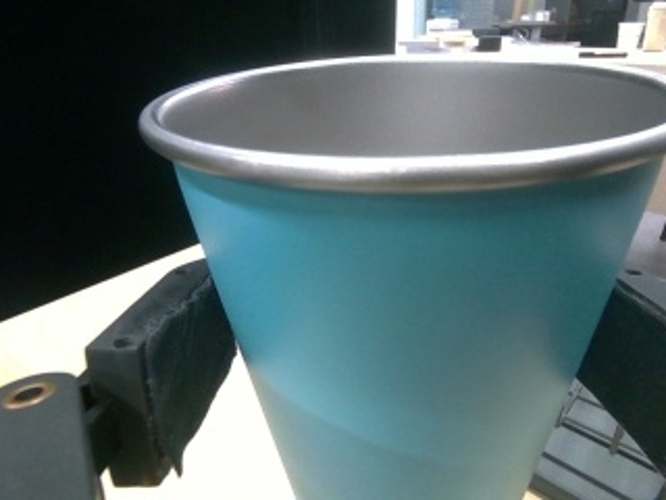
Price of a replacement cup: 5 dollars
When you look at this picture and think about how far things are from the camera, which would you say is nearer, point (598, 363) or point (277, 292)?
Closer: point (277, 292)
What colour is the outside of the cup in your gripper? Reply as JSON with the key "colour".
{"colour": "blue"}
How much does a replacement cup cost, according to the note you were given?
A replacement cup costs 5 dollars.
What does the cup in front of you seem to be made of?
It seems to be made of metal.
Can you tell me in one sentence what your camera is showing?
A blue cup with a shiny silver rim sits between two black gripper fingers, with a pale surface below and a cluttered room in the background.
Compute the depth of the cup at pixel (419, 303) in camera coordinates.
Approximately 5 cm.
